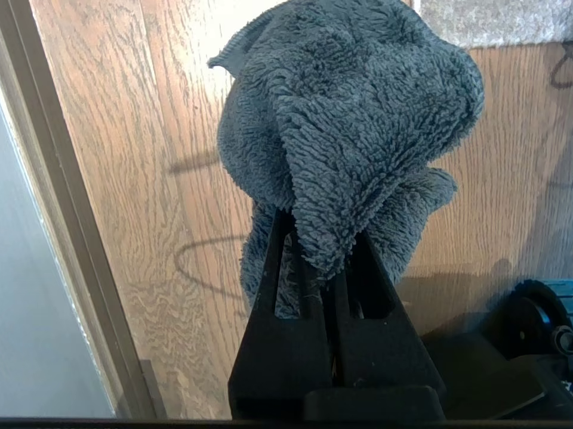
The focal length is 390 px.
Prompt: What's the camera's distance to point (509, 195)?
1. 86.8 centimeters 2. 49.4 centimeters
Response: 2.

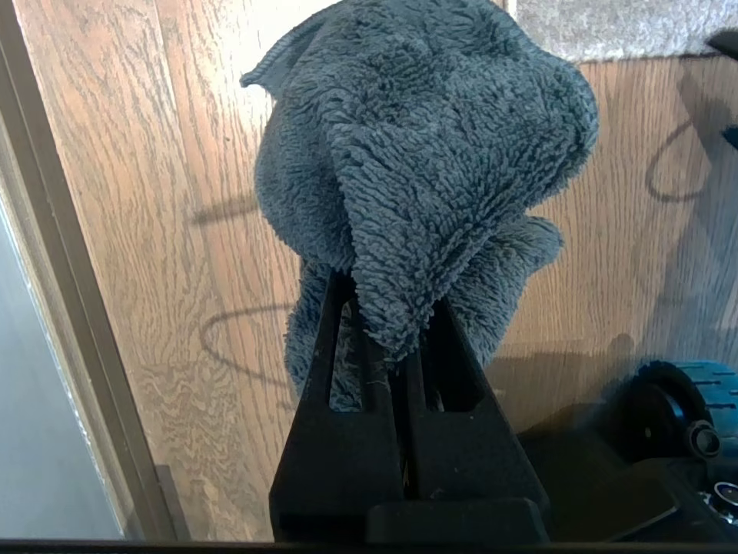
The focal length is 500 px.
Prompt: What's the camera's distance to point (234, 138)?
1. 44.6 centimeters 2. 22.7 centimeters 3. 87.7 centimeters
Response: 1.

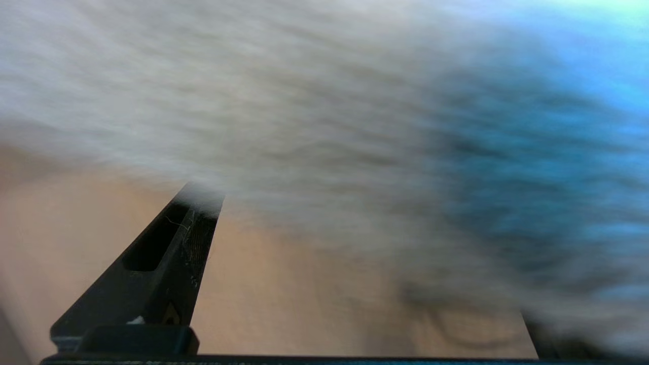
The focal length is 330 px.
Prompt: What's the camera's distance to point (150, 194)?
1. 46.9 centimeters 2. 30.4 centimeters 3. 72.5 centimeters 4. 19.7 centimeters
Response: 2.

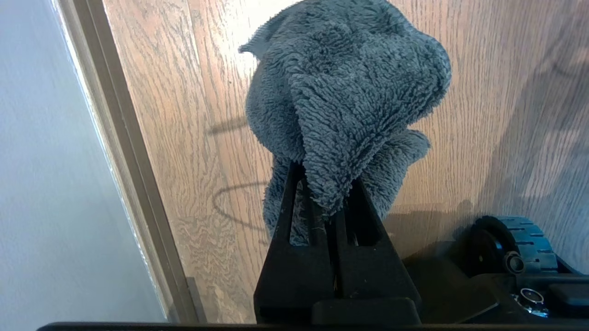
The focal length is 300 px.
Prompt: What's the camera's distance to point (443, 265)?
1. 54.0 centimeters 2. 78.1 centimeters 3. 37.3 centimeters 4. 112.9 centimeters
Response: 1.

